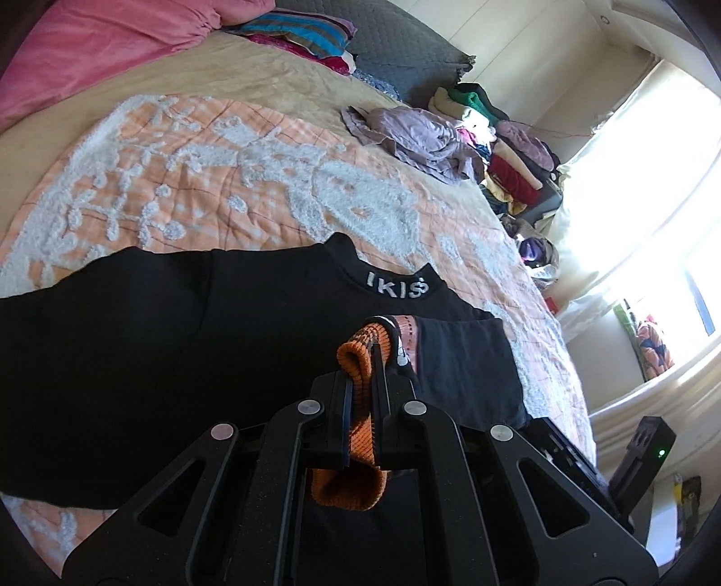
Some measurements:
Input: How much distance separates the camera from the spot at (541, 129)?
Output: 177.7 cm
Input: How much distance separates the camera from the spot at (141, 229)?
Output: 16.9 cm
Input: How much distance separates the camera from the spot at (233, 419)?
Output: 13.4 cm
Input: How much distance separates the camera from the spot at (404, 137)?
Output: 64.2 cm
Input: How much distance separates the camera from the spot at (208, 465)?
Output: 4.8 cm
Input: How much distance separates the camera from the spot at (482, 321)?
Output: 34.7 cm
